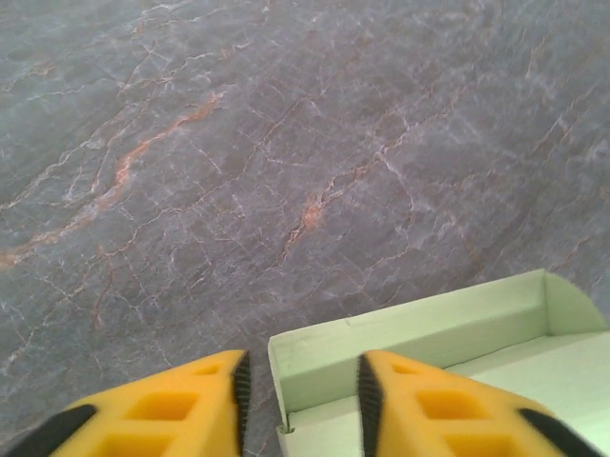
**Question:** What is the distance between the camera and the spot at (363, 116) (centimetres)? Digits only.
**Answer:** 25.2

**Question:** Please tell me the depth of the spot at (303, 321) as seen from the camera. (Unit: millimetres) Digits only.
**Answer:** 193

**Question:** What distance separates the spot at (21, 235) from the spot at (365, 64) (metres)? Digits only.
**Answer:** 0.243

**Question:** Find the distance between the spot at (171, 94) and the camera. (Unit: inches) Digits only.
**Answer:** 9.6

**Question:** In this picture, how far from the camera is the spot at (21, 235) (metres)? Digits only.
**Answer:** 0.198

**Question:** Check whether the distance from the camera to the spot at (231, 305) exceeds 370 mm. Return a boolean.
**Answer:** false

